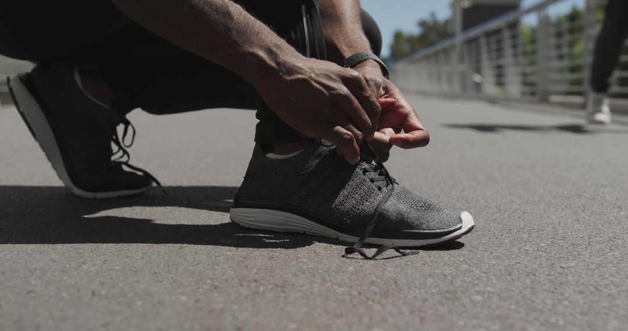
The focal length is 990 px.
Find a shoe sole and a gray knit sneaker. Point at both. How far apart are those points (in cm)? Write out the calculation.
Shoe sole: pixel (322, 230), depth ≈ 120.6 cm
Gray knit sneaker: pixel (339, 202), depth ≈ 118.9 cm
Offset across the image ≈ 4.1 cm
Depth offset = 120.6 - 118.9 = 1.7 cm
Distance = √(offset across the image² + depth offset²) = √(4.1² + 1.7²) = 4.4 cm
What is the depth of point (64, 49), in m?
1.385
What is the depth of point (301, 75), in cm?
109.1
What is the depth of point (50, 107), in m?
1.417
